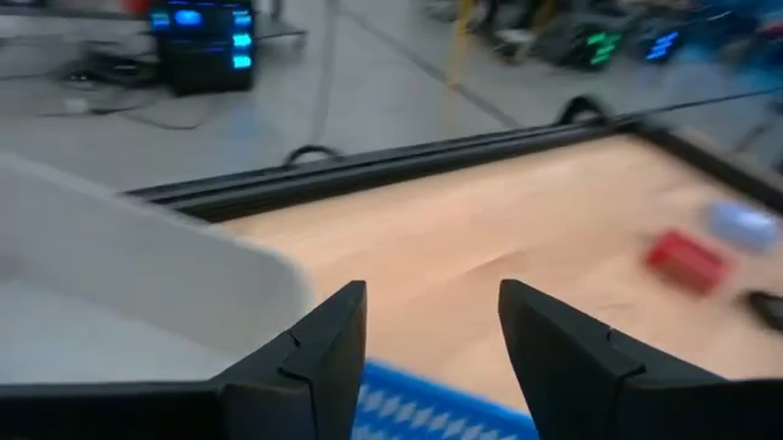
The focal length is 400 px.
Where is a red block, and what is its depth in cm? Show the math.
Position in the image: (680, 258)
Edges: (678, 281), (698, 242)
Size in the image = √((698 - 678)² + (281 - 242)²) = 44 px
True size ≈ 4.1 cm
Distance from the camera = focal length × true size / size in the image = 400 × 4.1 / 44 = 37.3 cm
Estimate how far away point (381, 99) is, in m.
2.612
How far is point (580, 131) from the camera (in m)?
0.550
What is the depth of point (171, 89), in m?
2.082
